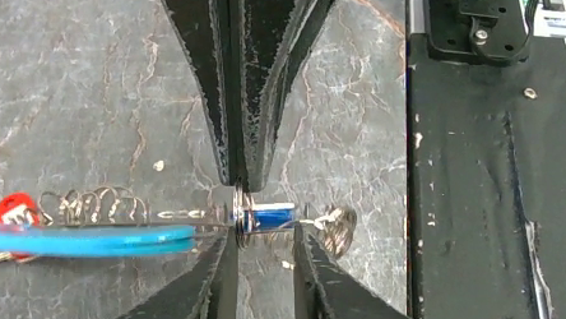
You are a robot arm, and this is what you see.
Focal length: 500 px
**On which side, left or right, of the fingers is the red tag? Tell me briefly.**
Looks like left.

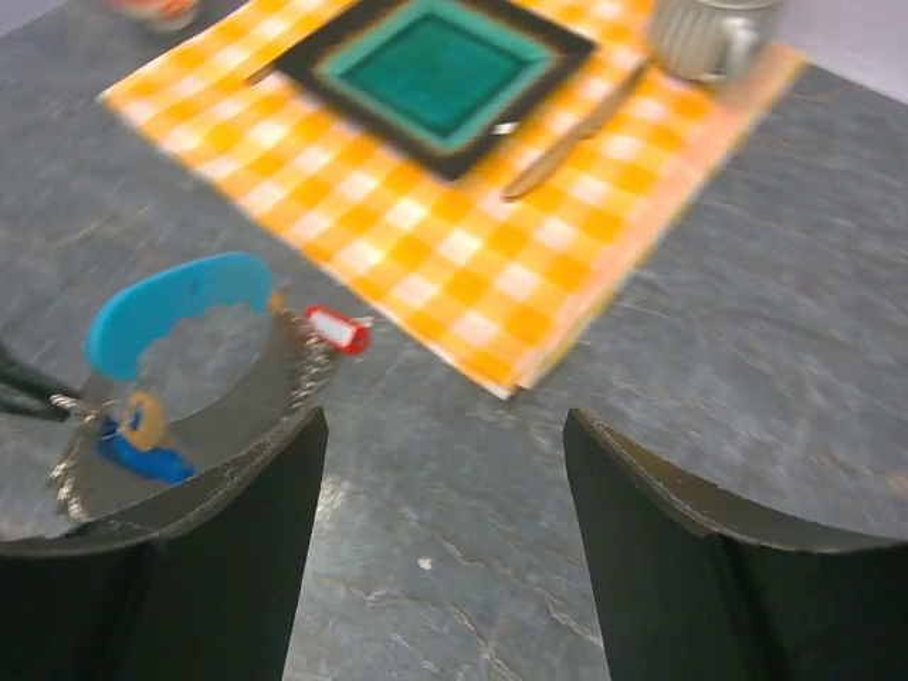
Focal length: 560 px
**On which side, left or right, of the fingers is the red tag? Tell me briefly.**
Looks like left.

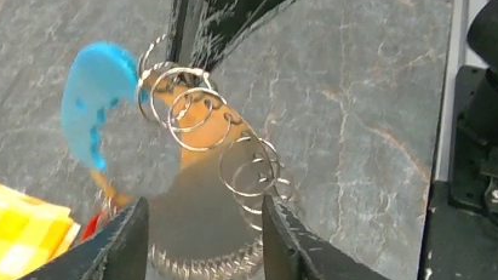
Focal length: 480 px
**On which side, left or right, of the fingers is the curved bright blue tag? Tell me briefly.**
Looks like left.

